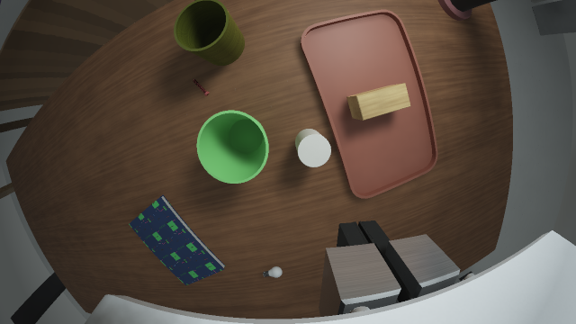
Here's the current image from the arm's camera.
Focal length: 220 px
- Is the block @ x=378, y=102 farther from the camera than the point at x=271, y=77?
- no
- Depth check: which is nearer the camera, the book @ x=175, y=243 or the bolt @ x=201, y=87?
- Should be the bolt.
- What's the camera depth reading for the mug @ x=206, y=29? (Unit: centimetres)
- I'd say 25.9 centimeters.
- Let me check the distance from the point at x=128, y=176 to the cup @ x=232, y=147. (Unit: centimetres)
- roughly 23.5 centimeters
